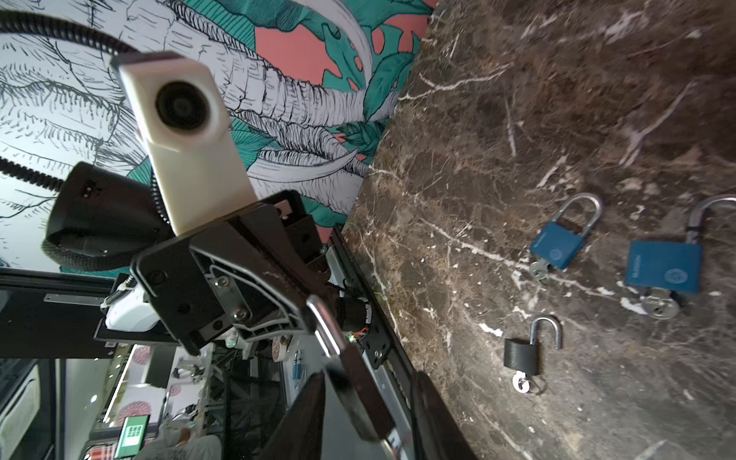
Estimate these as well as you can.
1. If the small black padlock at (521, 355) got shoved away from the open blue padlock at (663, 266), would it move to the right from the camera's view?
No
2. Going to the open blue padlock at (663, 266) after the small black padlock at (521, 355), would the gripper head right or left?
Right
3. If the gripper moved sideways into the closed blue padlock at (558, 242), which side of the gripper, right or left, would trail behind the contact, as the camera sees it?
Left
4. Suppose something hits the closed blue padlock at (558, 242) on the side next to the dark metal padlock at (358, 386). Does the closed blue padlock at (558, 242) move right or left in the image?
Right
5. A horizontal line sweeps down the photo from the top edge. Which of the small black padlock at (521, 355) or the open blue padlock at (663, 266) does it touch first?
The open blue padlock
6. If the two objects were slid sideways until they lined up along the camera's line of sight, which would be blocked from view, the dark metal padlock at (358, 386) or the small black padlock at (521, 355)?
The small black padlock
